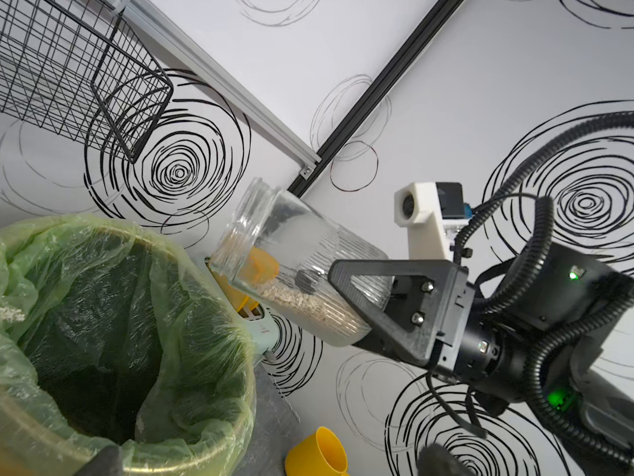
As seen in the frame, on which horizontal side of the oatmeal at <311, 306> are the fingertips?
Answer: left
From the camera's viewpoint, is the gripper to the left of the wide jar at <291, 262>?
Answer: Yes
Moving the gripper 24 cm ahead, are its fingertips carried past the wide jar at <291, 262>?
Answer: Yes
